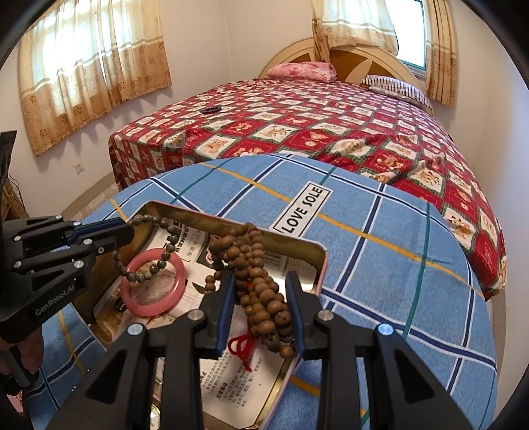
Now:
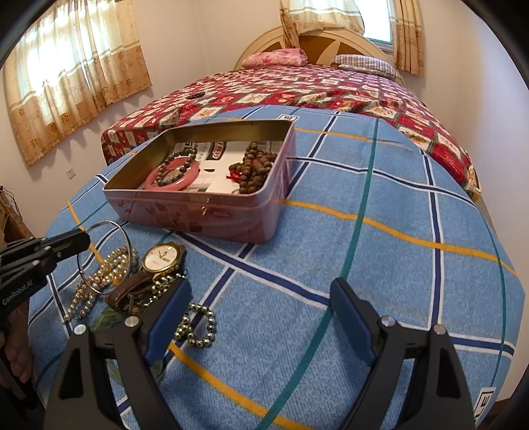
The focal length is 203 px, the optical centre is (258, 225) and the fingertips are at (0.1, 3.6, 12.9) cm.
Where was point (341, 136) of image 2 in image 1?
[384, 247]
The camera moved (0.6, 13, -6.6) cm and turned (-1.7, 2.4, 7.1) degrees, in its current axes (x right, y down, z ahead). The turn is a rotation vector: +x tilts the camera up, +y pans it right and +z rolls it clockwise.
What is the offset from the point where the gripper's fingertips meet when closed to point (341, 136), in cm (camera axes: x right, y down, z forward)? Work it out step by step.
In image 1: (384, 247)
Lens distortion: too large to triangulate
Estimated depth ≈ 25.4 cm
Right of the camera ≈ 12.0 cm
Down from the camera ≈ -12.9 cm
From the fingertips = (right, down, depth) - fingertips = (12.0, -12.9, 25.4) - (0.1, 3.6, 12.9) = (11.9, -16.5, 12.5) cm
Would the fingertips close on that exact spot? no
